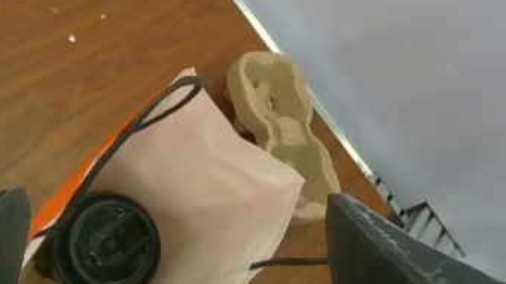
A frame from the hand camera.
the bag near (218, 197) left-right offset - right: 1.8 cm
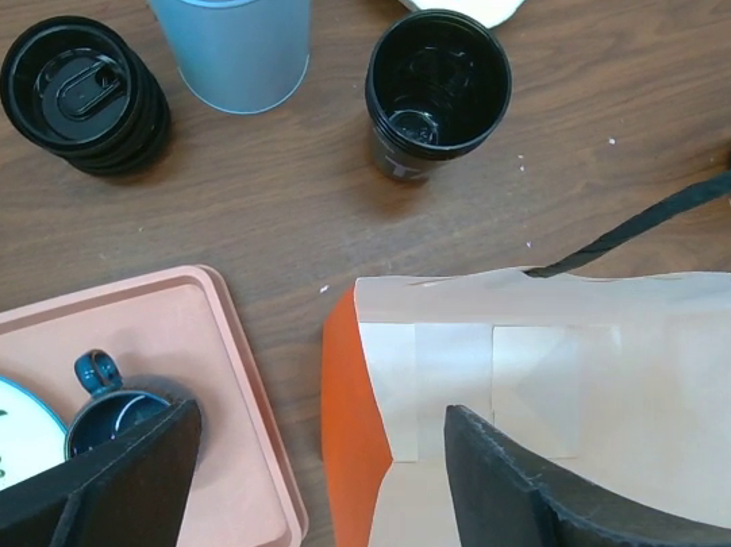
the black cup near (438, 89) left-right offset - right: 7.6 cm
